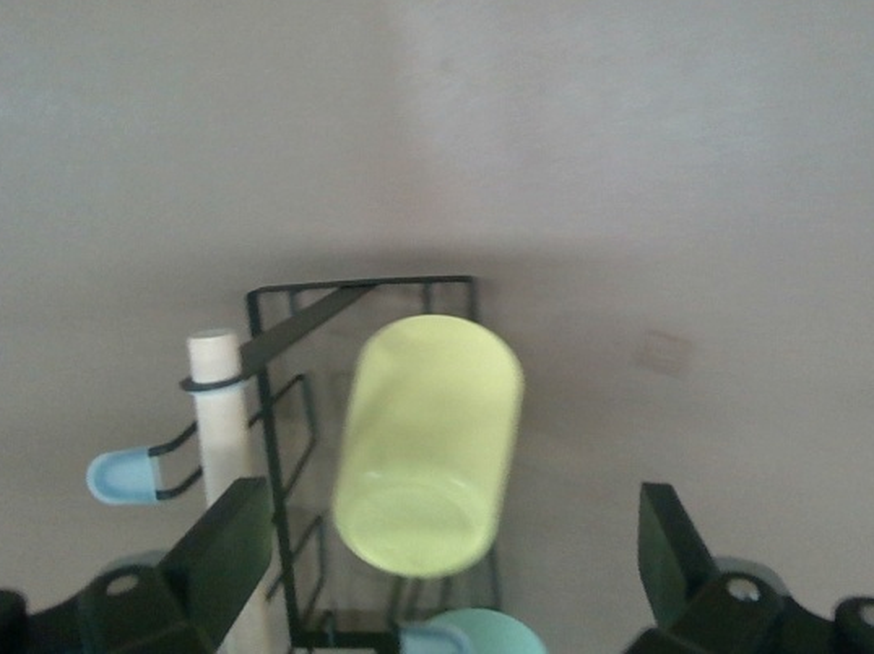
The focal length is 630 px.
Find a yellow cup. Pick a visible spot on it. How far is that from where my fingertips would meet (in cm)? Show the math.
Where the fingertips would meet: pixel (459, 495), depth: about 16.4 cm
Yellow cup: pixel (437, 385), depth: about 25.0 cm
Forward = object depth - fingertip depth = 25.0 - 16.4 = 8.6 cm
Right of the fingertips: about -1.4 cm
Down from the fingertips: about -1.3 cm
Distance = sqrt(forward^2 + right^2 + down^2) = sqrt(8.6^2 + (-1.4)^2 + (-1.3)^2) = 8.8 cm
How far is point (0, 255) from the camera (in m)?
0.37
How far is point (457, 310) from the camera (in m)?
0.36
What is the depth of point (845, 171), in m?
0.34
